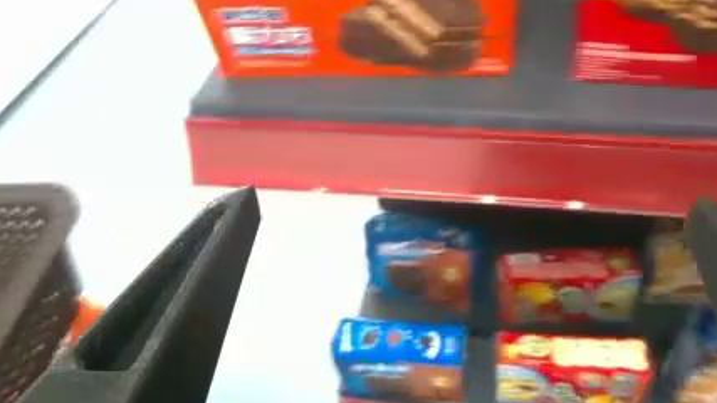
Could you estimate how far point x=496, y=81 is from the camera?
30.0 cm
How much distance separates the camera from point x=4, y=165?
173.6 cm
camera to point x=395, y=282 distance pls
66.3 cm
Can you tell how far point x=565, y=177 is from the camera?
27.4 cm
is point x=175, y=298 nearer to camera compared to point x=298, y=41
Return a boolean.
True
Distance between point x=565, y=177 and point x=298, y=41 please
16.1 cm
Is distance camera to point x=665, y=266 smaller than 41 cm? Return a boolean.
False
